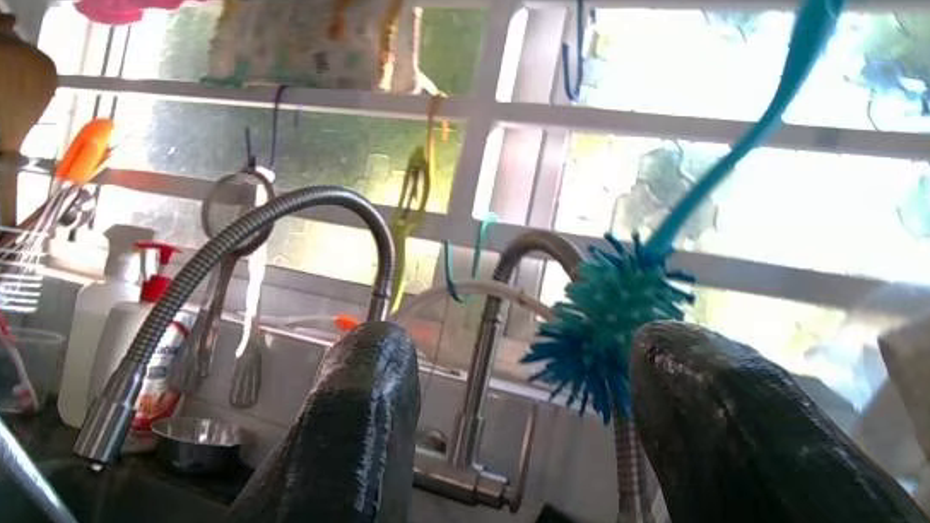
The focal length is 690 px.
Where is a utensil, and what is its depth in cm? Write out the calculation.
Position in the image: (192, 445)
Edge pixels: (158, 446), (240, 446)
Size in pixels = 240 - 158 = 82 px
Real size ≈ 7.2 cm
Depth = focal length * real size / size in pixels = 690 * 7.2 / 82 = 60.6 cm
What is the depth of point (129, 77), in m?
0.785
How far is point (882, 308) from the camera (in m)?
0.459
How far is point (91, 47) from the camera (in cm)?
81.8
